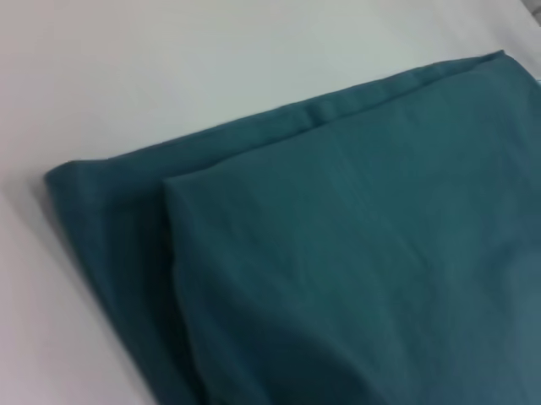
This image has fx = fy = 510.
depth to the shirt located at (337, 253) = 265 mm.
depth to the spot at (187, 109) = 264 mm.
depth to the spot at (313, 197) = 273 mm.
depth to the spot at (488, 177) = 405 mm.
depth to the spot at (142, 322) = 196 mm.
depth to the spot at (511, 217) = 401 mm.
